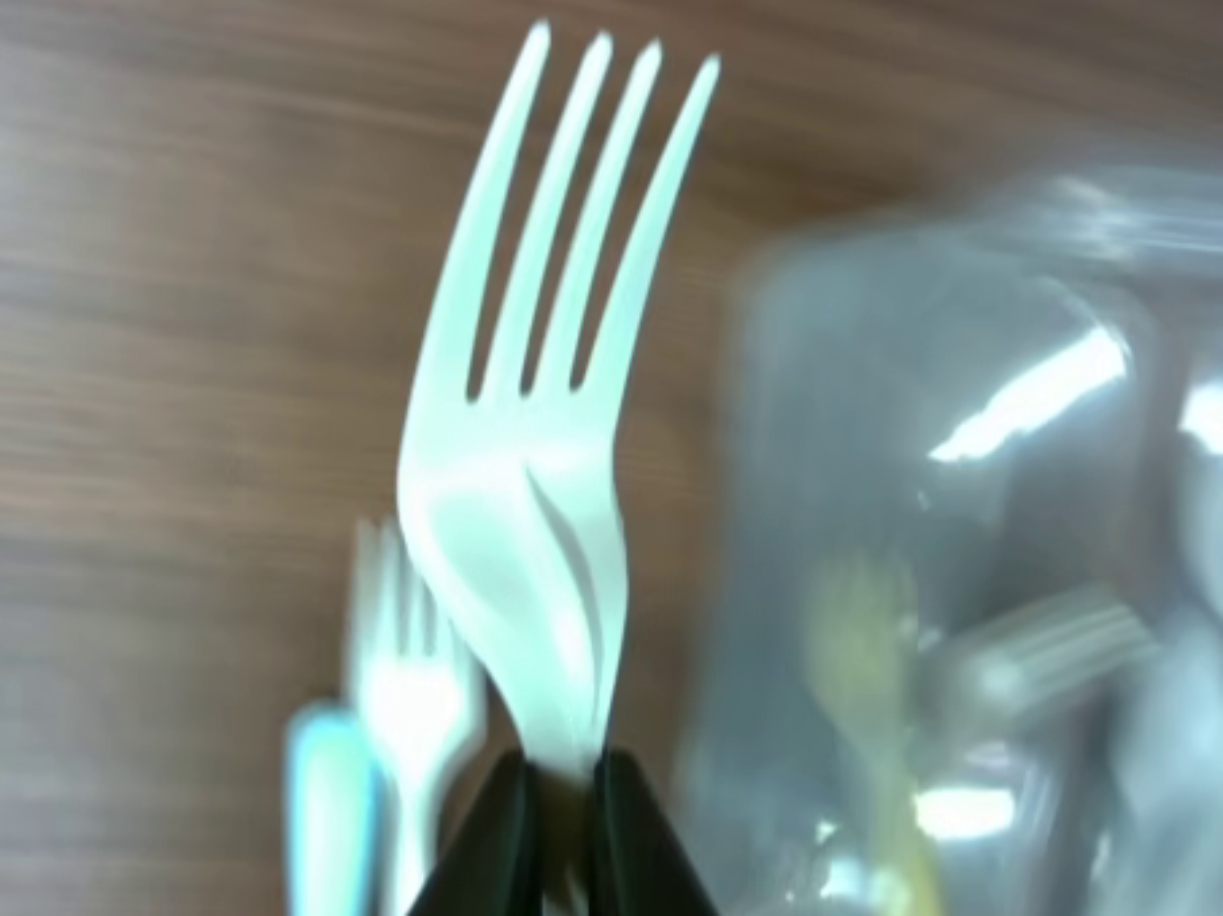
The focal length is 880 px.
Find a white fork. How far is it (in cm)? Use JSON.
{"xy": [414, 684], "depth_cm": 21.1}
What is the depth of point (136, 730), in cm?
20.6
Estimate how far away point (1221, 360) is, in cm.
23.3
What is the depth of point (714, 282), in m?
0.203
